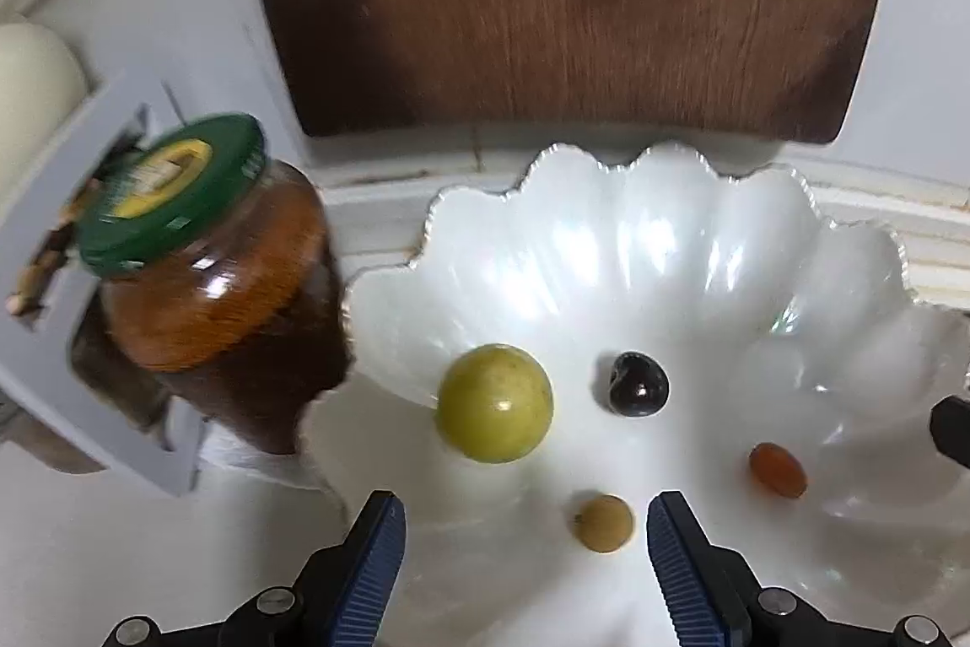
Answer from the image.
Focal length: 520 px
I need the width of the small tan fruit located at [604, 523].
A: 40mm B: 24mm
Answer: B
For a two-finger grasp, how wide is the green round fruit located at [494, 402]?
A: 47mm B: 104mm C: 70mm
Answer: A
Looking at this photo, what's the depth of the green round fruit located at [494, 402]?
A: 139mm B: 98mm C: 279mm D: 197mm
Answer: D
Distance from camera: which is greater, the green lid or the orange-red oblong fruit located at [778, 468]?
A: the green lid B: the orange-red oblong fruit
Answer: B
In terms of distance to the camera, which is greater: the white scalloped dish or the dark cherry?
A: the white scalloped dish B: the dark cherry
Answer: A
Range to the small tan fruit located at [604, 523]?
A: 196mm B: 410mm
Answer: A
